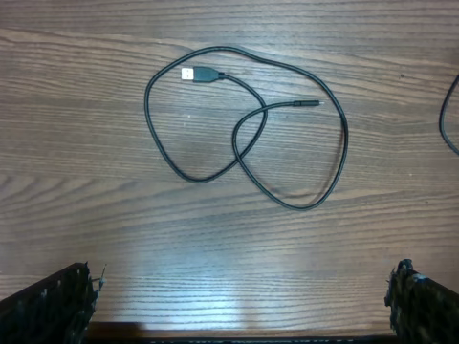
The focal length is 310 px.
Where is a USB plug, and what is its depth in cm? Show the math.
Position in the image: (201, 75)
Endpoints: (182, 74), (222, 74)
Apparent size = 222 - 182 = 40 px
Actual size ~ 4.5 cm
Depth = focal length * actual size / apparent size = 310 * 4.5 / 40 = 34.9 cm
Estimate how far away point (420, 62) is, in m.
0.376
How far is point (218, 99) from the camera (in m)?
0.362
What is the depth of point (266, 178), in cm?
38.1
